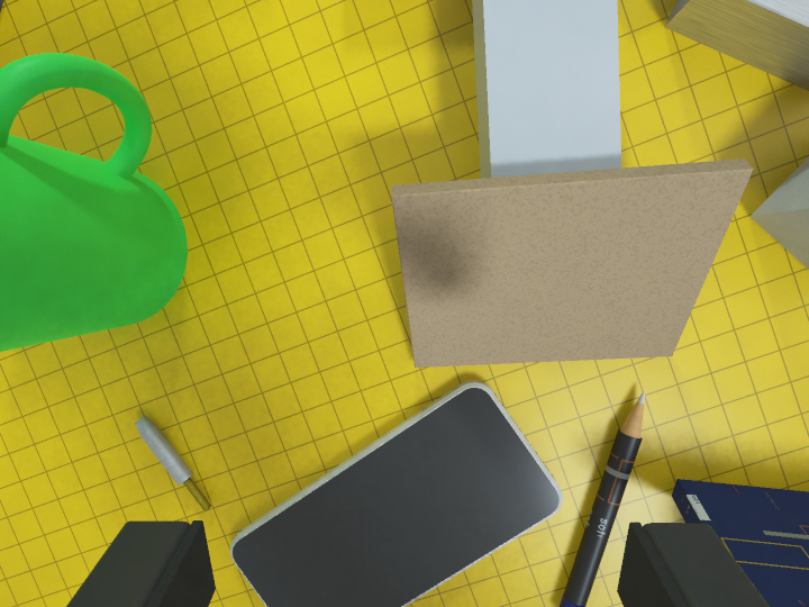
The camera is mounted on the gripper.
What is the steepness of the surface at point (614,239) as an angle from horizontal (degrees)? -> 40 degrees
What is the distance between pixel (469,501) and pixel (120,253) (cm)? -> 18.1 cm
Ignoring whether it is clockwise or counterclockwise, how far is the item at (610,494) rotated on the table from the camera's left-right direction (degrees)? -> 75 degrees
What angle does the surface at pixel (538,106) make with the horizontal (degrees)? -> 0 degrees
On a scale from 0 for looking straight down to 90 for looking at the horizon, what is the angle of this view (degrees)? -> 7 degrees
